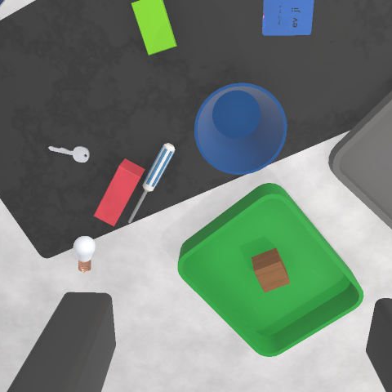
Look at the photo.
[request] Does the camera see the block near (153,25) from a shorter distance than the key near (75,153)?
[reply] yes
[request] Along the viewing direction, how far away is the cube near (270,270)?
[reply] 497 millimeters
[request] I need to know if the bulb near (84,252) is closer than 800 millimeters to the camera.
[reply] yes
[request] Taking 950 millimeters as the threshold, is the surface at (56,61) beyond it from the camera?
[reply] no
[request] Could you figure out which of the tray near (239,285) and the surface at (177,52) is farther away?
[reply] the tray near (239,285)
